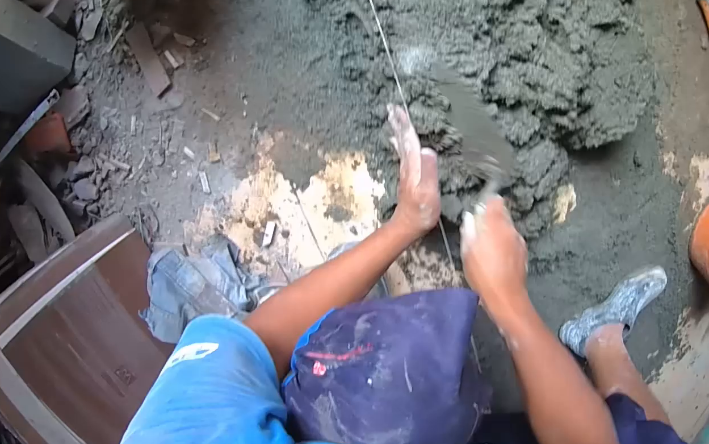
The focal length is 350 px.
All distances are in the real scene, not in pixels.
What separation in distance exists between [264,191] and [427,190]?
276 mm

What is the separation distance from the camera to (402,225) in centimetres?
40.5

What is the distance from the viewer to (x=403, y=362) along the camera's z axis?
7.46 inches

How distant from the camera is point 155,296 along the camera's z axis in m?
0.50

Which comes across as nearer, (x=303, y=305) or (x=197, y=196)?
(x=303, y=305)

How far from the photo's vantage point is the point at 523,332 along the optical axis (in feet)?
1.09

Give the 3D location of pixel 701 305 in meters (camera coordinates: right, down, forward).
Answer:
(1.038, 0.268, 0.639)

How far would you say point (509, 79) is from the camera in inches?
15.92

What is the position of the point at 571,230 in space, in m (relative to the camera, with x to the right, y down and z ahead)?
(0.386, 0.017, 0.540)

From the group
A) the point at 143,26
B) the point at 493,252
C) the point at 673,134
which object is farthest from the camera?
the point at 673,134

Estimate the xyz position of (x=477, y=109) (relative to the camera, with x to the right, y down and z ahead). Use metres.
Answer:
(0.147, -0.139, 0.392)

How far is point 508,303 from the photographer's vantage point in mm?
350

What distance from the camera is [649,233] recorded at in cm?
54.3

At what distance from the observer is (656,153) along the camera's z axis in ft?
1.61

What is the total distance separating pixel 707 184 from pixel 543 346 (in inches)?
28.07

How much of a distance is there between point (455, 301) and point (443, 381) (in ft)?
0.18

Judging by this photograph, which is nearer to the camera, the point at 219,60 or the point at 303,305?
the point at 303,305

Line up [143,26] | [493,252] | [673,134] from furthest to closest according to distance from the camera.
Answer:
[673,134] → [143,26] → [493,252]

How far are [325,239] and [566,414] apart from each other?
43.3 cm

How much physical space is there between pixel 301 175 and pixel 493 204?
287 millimetres

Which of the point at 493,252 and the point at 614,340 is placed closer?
the point at 493,252

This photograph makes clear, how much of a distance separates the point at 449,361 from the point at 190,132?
499mm

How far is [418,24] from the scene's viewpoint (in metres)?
0.39
